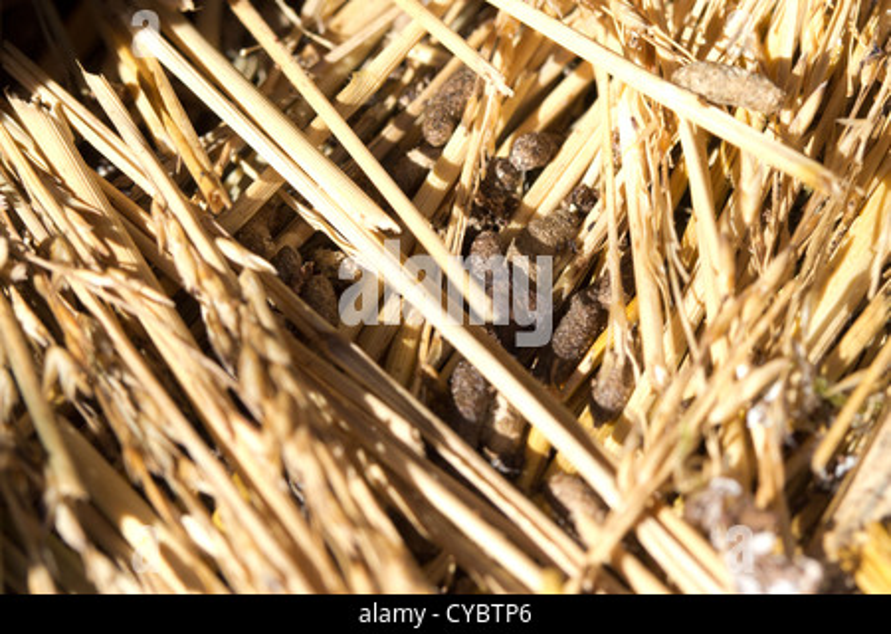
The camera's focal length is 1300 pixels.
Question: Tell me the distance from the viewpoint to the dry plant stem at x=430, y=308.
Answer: From the lens, the dry plant stem at x=430, y=308 is about 14.9 cm away.

